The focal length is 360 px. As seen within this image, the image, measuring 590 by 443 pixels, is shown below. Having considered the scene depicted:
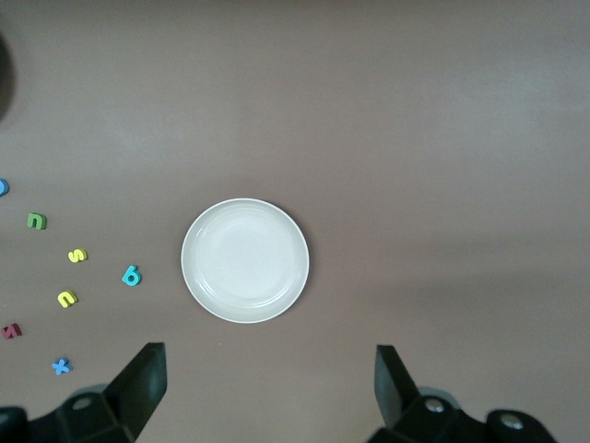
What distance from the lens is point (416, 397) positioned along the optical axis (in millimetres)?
113

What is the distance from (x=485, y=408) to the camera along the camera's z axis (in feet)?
1.961

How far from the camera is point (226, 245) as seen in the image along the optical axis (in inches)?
22.36

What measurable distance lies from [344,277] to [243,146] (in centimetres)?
26.0

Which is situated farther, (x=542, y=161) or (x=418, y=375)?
(x=418, y=375)

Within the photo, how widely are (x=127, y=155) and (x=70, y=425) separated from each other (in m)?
0.532

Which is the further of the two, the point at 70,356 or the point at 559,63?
the point at 70,356

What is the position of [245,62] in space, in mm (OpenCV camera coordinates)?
(-77, -241, 533)

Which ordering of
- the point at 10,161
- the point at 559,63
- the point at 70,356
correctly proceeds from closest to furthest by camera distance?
1. the point at 559,63
2. the point at 10,161
3. the point at 70,356

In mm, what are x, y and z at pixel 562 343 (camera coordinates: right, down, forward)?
(434, 197, 577)

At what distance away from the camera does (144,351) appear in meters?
0.139

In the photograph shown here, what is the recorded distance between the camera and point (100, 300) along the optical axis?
0.596 m

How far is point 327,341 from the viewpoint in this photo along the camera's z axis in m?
0.591

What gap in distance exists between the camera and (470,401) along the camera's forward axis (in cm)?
59.8

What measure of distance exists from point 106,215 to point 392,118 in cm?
47.7

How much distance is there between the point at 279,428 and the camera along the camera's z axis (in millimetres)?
619

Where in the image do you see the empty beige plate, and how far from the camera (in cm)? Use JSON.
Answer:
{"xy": [244, 260], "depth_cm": 57.1}

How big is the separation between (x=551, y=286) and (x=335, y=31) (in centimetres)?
52.1
